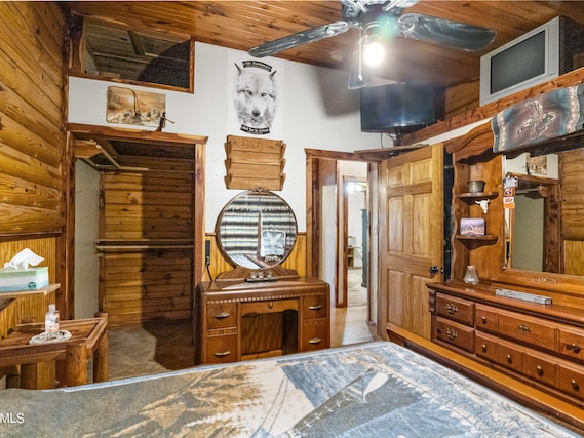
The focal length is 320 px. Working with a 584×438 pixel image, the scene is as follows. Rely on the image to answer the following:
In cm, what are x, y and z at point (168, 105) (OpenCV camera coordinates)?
(-110, -102, 290)

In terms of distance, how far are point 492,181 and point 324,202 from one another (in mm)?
2735

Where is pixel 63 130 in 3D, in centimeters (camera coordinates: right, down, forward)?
(-181, -70, 259)

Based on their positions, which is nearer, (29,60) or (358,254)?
(29,60)

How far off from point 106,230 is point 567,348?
185 inches

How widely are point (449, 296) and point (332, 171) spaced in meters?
2.94

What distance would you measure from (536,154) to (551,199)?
346 millimetres

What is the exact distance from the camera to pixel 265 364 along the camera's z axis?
1.40 meters

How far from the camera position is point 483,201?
2.62 meters

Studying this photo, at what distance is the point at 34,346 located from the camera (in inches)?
63.1

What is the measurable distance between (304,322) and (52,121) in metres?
2.43

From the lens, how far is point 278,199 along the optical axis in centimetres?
317

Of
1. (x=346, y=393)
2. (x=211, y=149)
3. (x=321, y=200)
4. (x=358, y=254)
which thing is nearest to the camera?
(x=346, y=393)

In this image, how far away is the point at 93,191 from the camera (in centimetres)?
410

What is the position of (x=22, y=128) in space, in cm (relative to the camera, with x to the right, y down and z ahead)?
(-152, -51, 185)

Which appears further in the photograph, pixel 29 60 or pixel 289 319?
pixel 289 319

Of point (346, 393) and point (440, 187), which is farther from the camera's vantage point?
point (440, 187)

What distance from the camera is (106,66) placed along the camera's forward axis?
12.4 feet

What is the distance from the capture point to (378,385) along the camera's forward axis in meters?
1.21

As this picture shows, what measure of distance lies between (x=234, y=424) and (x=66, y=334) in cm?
126

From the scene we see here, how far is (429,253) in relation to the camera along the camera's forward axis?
2795 millimetres

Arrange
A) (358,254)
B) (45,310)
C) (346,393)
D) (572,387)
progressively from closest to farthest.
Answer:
1. (346,393)
2. (572,387)
3. (45,310)
4. (358,254)

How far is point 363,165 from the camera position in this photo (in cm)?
549
